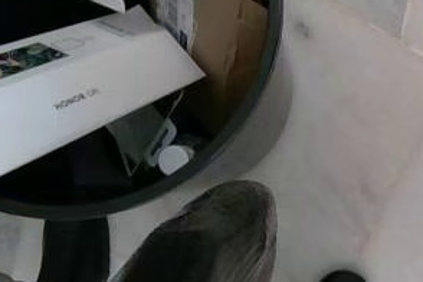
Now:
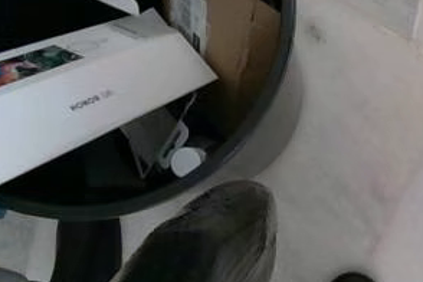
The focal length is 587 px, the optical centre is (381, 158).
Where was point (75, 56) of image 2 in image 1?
[60, 54]
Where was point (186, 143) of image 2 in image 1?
[173, 141]
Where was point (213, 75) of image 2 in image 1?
[201, 72]
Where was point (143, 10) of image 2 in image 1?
[129, 8]
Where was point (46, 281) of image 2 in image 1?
[33, 281]
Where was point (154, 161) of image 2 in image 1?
[142, 160]
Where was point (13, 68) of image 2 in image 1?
out of view
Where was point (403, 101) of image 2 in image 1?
[392, 98]
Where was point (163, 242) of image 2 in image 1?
on the gripper
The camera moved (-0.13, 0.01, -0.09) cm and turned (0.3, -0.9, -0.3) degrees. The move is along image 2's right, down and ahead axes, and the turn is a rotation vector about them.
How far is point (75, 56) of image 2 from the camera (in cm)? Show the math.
In image 1: (60, 54)
Lens distortion: small
Without the rotation = (60, 54) rotated by (-0.3, 0.9, 0.3) degrees = (73, 56)
Shift in x = 73 − 75 = -2 px, too small to triangulate
Depth by eye ≈ 49.9 cm
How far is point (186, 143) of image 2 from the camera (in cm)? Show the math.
In image 1: (173, 141)
Lens distortion: small
Without the rotation = (173, 141) rotated by (-0.3, 0.9, 0.3) degrees = (183, 143)
Shift in x = 183 − 186 = -3 px, too small to triangulate
Depth by eye ≈ 56.3 cm
